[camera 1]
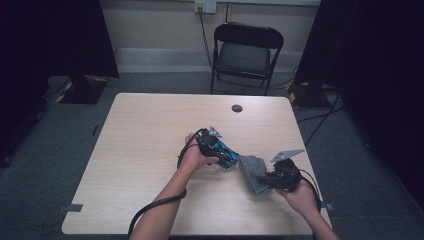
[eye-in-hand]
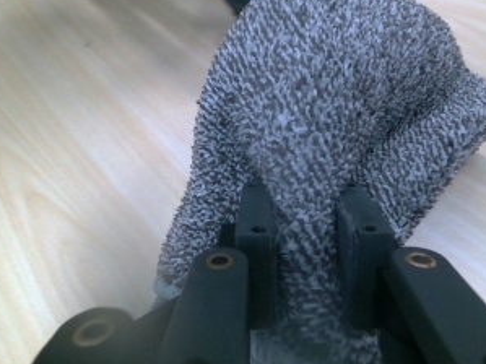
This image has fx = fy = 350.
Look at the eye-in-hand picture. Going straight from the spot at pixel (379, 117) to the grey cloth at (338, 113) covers 1.3 centimeters.
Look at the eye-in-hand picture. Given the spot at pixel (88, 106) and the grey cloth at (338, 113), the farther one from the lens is the spot at pixel (88, 106).
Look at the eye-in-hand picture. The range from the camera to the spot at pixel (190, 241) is 10.2 centimeters.
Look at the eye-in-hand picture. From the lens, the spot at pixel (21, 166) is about 20.4 centimeters away.
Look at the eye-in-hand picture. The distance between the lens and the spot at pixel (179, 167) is 18.0 centimeters.
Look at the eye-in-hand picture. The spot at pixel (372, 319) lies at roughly 7.6 centimeters from the camera.
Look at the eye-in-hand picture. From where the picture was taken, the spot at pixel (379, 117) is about 9.3 centimeters away.
